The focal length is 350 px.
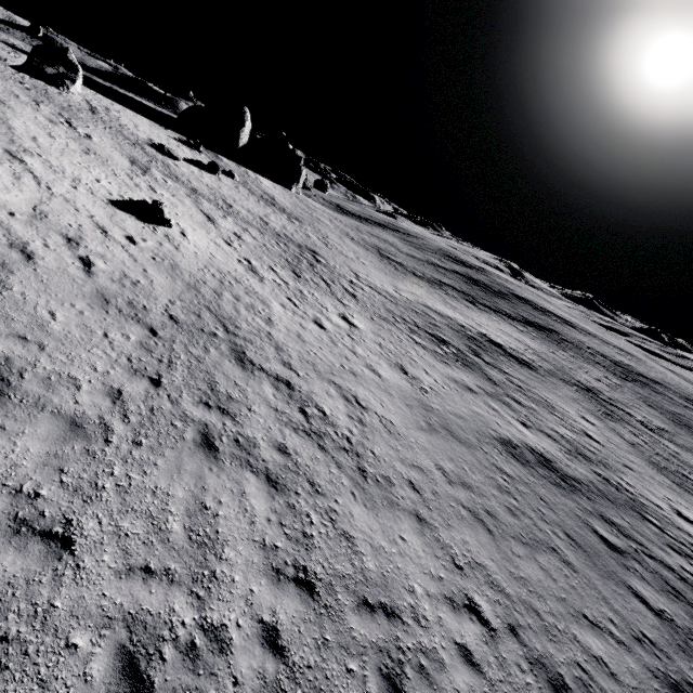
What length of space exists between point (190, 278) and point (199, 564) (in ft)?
37.2

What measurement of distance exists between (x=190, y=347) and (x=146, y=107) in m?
49.3

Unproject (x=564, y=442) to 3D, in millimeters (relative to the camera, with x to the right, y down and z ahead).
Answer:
(12102, 5315, 19219)

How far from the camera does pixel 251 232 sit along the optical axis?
2598 cm

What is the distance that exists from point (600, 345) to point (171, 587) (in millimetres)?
62922

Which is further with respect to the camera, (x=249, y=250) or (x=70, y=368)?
(x=249, y=250)

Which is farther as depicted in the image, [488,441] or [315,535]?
[488,441]

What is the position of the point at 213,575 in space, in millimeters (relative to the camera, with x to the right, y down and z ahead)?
(-2279, 3935, 5953)

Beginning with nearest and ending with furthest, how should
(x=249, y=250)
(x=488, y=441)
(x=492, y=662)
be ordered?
(x=492, y=662)
(x=488, y=441)
(x=249, y=250)

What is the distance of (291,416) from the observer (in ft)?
34.4

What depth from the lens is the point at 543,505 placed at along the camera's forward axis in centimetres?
1295

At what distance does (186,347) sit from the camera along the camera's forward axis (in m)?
10.6

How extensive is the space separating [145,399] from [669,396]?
5399cm

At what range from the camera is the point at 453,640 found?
706cm

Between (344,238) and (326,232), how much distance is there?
348 cm

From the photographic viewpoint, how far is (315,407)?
37.6 feet

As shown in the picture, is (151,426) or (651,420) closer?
(151,426)

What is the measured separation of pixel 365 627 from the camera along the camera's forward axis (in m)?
6.46

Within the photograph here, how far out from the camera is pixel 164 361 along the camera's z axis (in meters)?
9.55

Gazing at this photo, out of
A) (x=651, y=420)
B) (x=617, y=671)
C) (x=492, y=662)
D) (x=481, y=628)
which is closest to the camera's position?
(x=492, y=662)

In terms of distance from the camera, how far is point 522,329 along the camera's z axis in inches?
1734

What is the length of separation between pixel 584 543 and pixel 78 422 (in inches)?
608

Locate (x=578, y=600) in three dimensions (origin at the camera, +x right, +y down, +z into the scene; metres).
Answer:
(6.45, 7.05, 9.62)
